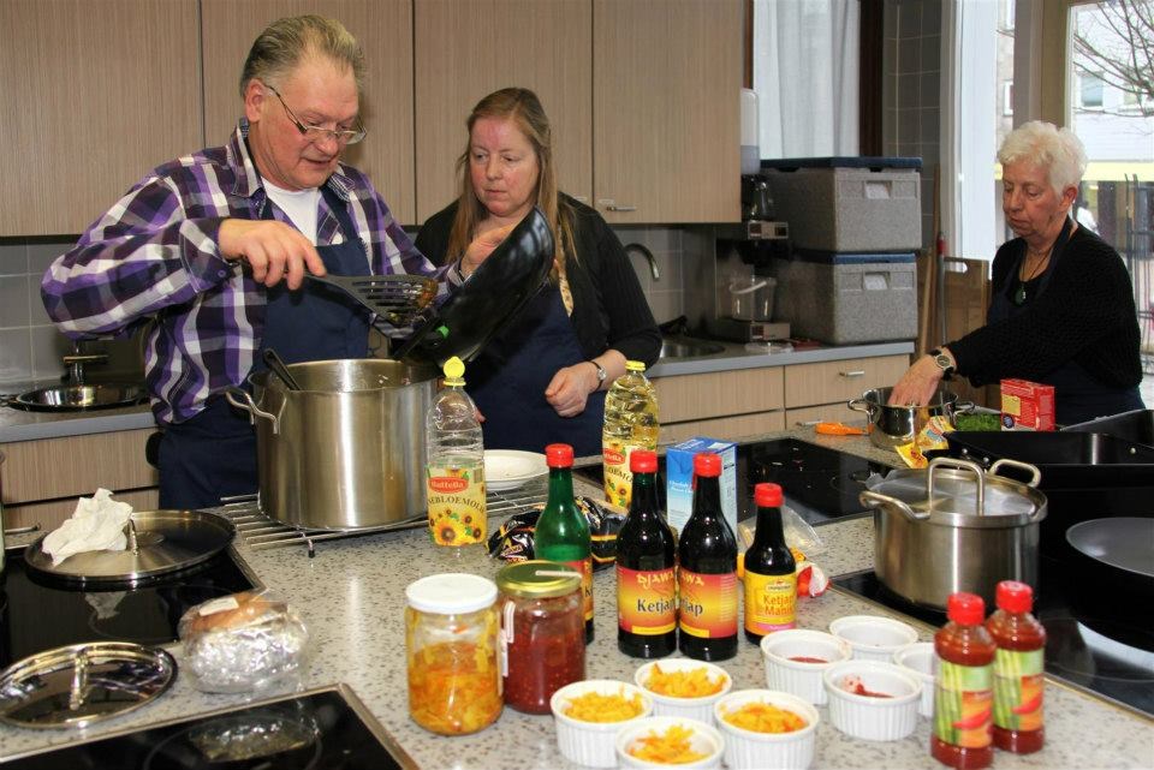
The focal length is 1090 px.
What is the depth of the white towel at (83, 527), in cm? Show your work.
Opposite edges: (41, 541), (127, 541)
Actual size ≈ 11.3 cm
Size in pixels = 127 - 41 = 86 px
Distance = focal length · actual size / size in pixels = 1090 · 11.3 / 86 = 143.2 cm
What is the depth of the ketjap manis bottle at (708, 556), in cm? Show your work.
Opposite edges: (708, 452), (708, 661)
Actual size ≈ 21.1 cm
Size in pixels = 661 - 452 = 209 px
Distance = focal length · actual size / size in pixels = 1090 · 21.1 / 209 = 110.0 cm
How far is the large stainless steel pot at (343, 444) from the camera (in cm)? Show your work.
Opposite edges: (224, 395), (434, 395)
Actual size ≈ 27.7 cm
Size in pixels = 434 - 224 = 210 px
Distance = focal length · actual size / size in pixels = 1090 · 27.7 / 210 = 143.8 cm
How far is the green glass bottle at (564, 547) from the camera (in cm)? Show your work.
Opposite edges: (573, 450), (586, 641)
Actual size ≈ 21.1 cm
Size in pixels = √((586 - 573)² + (641 - 450)²) = 191 px
Distance = focal length · actual size / size in pixels = 1090 · 21.1 / 191 = 120.4 cm
